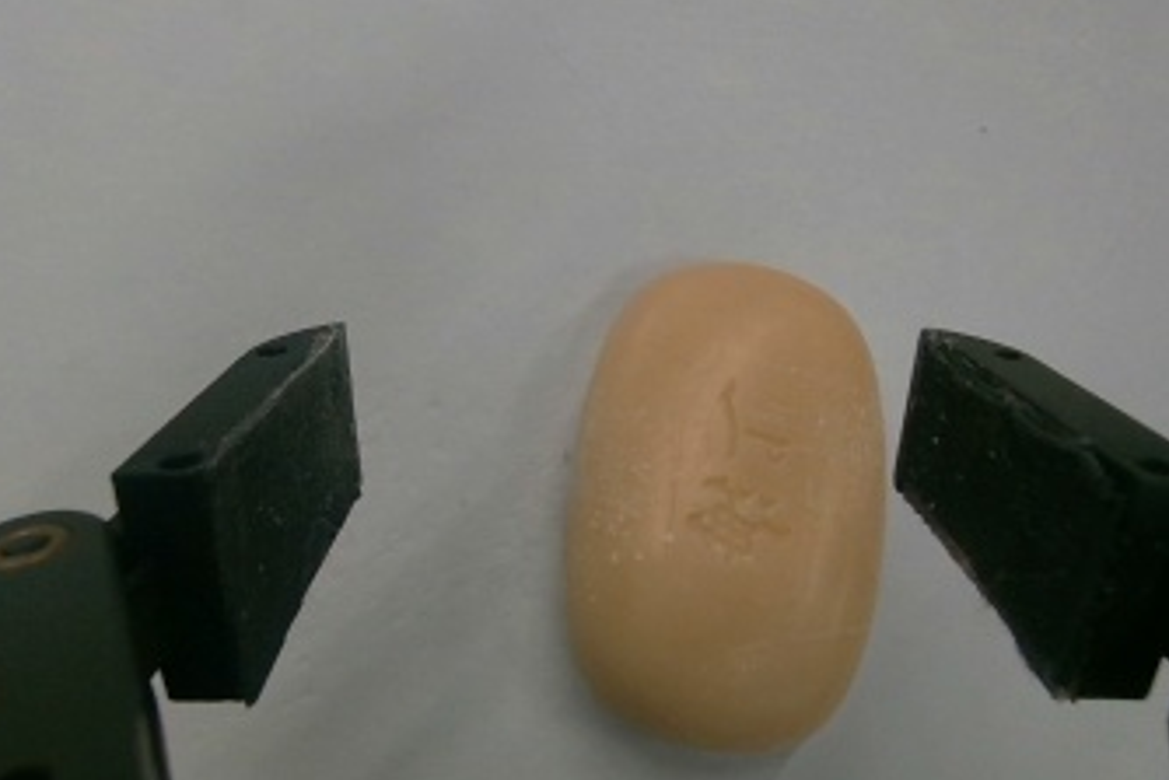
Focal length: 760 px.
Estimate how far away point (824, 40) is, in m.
0.196
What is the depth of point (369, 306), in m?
0.168
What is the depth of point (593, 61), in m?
0.191
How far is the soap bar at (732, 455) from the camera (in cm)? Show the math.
Physical span ≈ 8.9 cm
Opposite edges: (700, 747), (754, 268)
Span in the image = sqrt((754 - 700)^2 + (747 - 268)^2) = 482 px
Distance from the camera = focal length * physical span / span in the image = 760 * 8.9 / 482 = 14.0 cm
